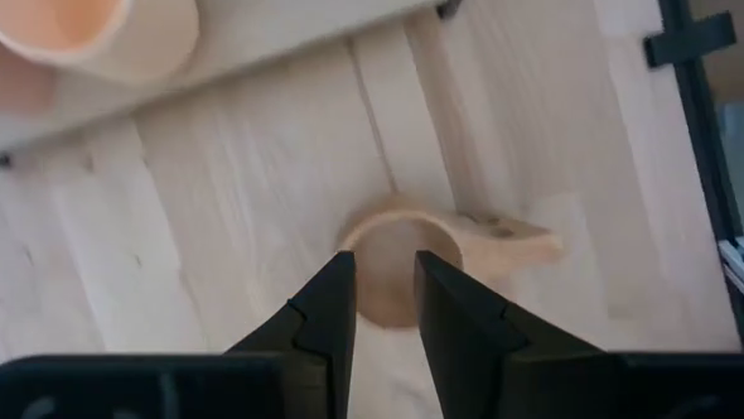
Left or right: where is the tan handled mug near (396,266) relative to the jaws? right
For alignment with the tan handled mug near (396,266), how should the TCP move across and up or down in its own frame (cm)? right by 2.7 and down by 10.5
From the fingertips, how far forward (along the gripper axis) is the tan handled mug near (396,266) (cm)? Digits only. 19.2
